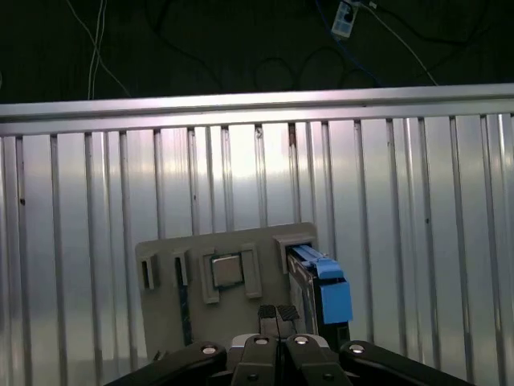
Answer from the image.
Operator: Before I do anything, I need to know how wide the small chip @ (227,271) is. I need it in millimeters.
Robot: 32 mm
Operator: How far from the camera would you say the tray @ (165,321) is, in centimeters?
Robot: 36.0 cm
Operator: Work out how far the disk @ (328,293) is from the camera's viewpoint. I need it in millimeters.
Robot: 216 mm
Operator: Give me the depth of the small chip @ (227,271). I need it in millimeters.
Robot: 356 mm
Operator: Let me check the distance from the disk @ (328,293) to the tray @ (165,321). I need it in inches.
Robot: 8.8 in
